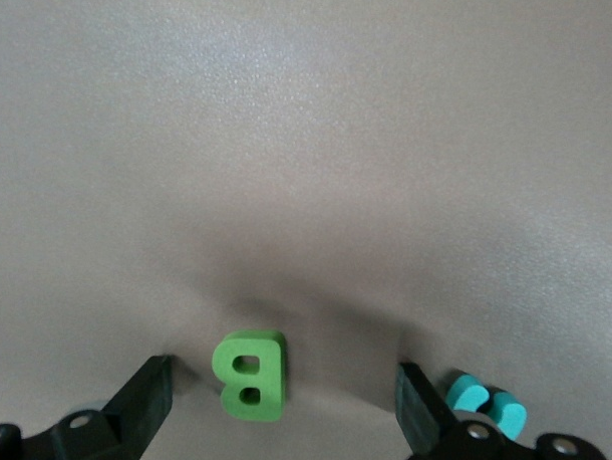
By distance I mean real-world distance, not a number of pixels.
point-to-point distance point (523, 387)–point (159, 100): 0.164 m
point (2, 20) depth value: 0.133 m
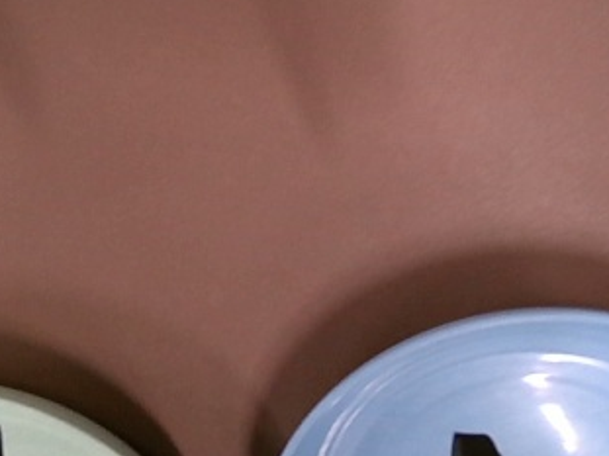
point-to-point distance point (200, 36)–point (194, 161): 0.043 m
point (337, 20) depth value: 0.237 m
